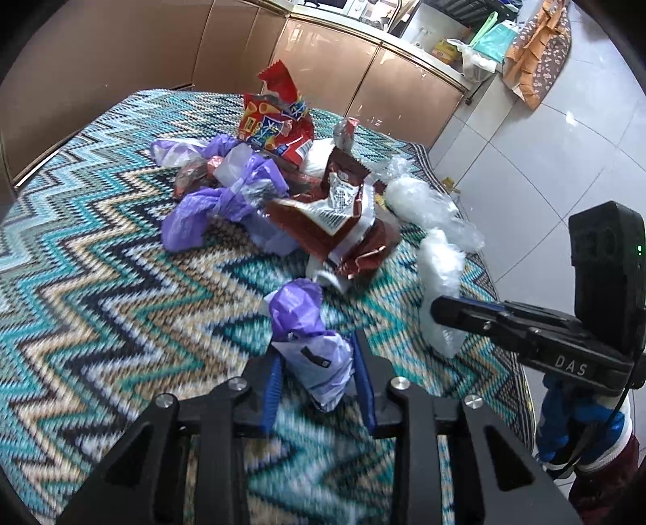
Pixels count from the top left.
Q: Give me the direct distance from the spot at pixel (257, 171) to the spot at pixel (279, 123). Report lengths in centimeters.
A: Approx. 7.0 centimeters
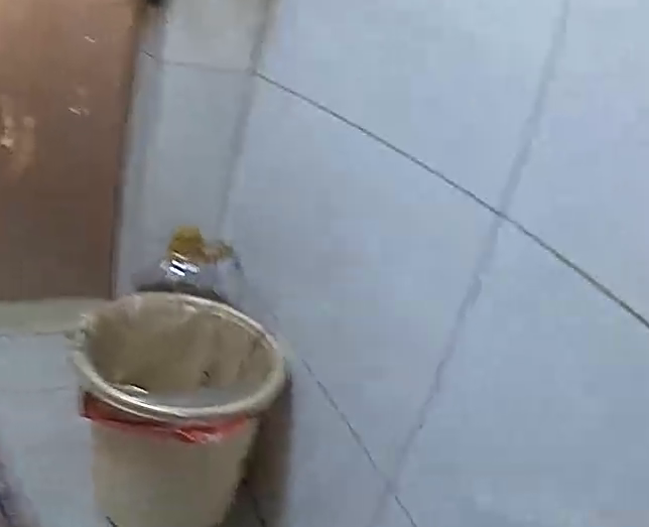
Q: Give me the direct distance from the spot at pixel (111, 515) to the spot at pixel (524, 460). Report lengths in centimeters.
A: Approx. 61.4 centimeters
